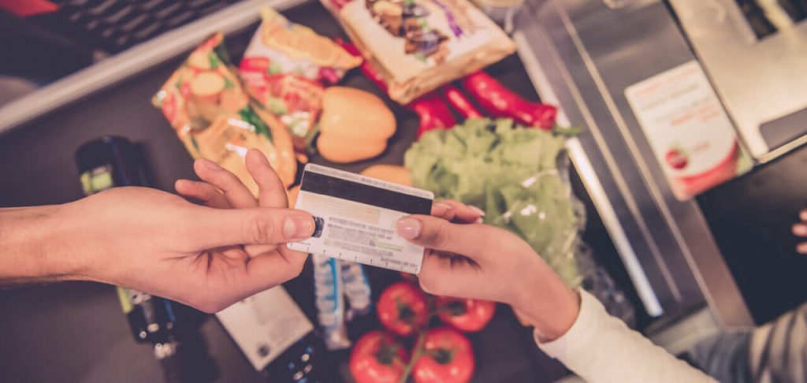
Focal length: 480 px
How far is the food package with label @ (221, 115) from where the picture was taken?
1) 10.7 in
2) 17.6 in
2
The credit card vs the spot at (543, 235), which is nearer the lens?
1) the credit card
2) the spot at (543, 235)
1
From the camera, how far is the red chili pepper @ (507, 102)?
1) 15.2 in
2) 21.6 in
2
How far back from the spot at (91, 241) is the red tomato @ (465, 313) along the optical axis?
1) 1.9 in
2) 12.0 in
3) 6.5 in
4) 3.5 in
3
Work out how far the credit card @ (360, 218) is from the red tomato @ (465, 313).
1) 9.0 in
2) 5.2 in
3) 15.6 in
1
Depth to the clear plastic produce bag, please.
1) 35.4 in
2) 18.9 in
2
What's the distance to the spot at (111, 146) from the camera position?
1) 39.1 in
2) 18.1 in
2
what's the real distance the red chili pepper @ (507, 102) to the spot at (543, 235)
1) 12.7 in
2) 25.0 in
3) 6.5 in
3
